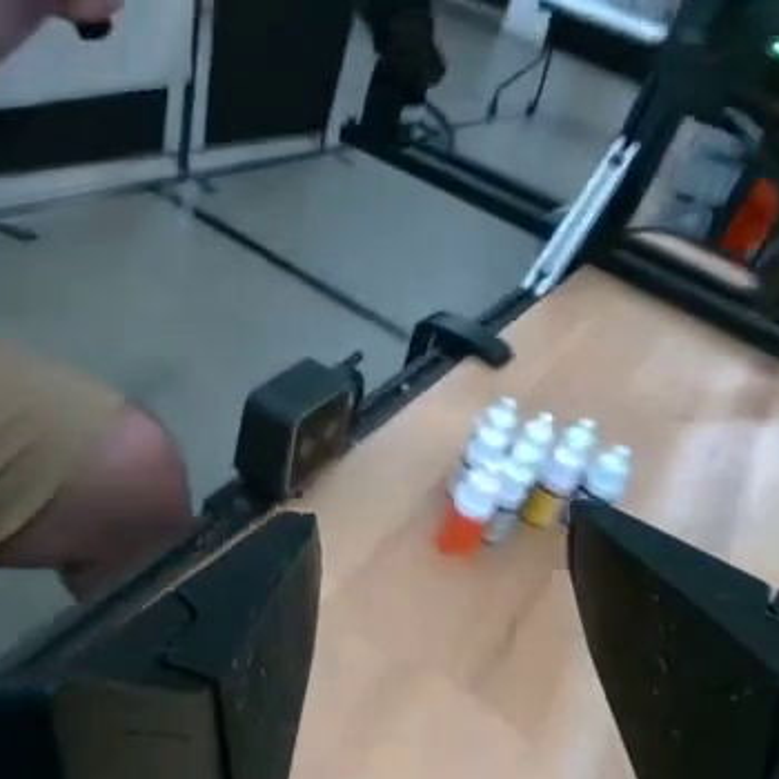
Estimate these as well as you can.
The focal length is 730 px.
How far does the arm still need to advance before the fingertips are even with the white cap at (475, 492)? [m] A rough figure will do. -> 0.18 m
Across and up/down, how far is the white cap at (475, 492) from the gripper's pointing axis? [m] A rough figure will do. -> 0.03 m to the right, then 0.09 m down
